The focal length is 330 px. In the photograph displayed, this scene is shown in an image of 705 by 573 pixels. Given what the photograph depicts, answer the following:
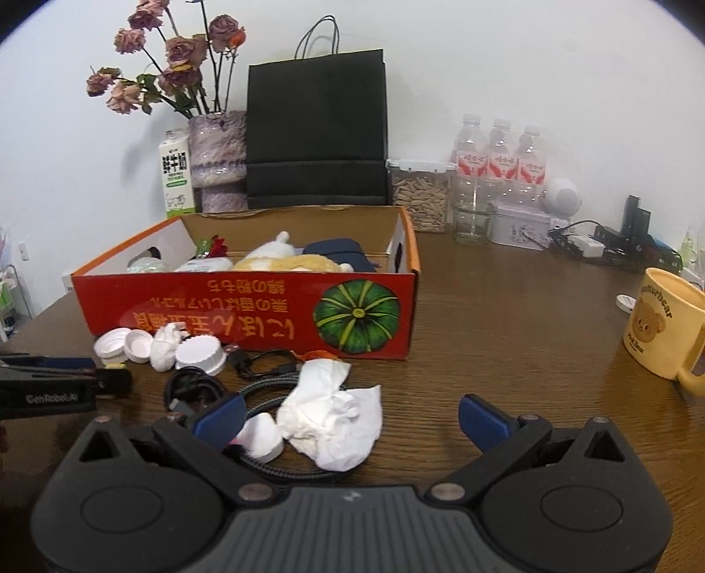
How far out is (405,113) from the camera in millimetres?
547

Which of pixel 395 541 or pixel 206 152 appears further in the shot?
pixel 206 152

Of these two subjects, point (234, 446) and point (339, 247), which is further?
point (339, 247)

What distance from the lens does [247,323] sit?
9.35 inches

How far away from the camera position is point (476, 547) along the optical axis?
0.040m

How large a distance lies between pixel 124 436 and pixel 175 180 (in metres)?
0.692

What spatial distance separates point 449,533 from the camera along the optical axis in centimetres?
4.4

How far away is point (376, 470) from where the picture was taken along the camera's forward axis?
0.534 feet

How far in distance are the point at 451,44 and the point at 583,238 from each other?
45.8 centimetres

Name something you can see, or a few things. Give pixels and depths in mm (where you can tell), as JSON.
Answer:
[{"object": "yellow bear mug", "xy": [661, 326]}, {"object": "crumpled white tissue", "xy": [333, 419], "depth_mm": 161}]

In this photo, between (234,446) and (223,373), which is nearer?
(234,446)

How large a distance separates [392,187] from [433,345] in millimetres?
364

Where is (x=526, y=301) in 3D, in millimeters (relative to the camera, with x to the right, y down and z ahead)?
(194, -19, 332)

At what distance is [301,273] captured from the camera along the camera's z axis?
0.211m

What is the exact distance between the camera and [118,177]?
69.6cm

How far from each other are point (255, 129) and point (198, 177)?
149 millimetres

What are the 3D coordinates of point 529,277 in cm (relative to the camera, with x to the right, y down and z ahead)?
(23.4, -5.4, 39.2)

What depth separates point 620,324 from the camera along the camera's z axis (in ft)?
0.944
